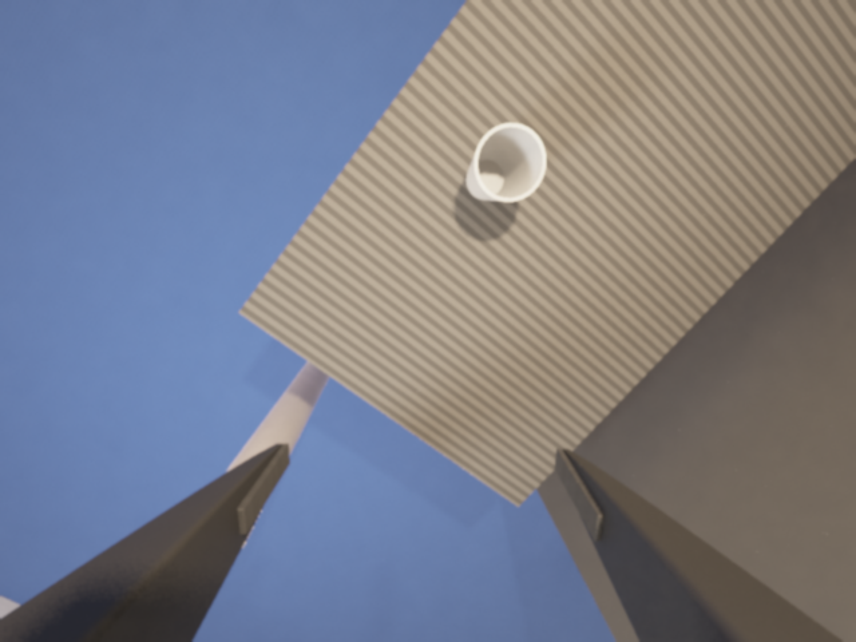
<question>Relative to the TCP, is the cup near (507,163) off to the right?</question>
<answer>yes</answer>
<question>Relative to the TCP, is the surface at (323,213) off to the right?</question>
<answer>no</answer>
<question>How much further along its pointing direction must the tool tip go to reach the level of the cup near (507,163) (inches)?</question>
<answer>I'd say 13.8 in.</answer>
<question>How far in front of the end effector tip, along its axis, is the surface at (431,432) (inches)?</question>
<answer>15.0 in.</answer>
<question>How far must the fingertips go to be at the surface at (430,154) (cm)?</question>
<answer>Approximately 42.0 cm.</answer>
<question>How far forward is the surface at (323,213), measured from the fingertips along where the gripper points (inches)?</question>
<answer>About 14.3 in along the axis.</answer>
